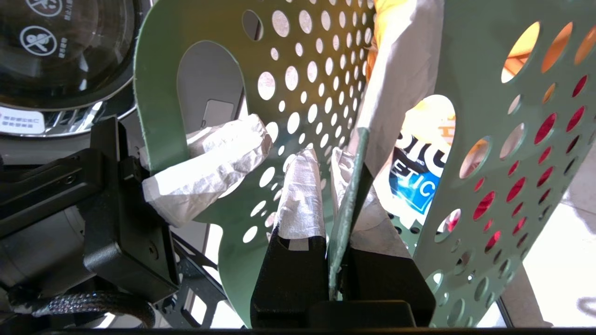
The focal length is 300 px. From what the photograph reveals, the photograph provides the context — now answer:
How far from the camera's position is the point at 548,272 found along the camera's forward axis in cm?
58.2

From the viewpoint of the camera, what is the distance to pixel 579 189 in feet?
1.838

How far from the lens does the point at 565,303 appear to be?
1.846ft

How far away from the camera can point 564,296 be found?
1.850ft

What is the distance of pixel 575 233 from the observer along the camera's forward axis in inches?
22.09
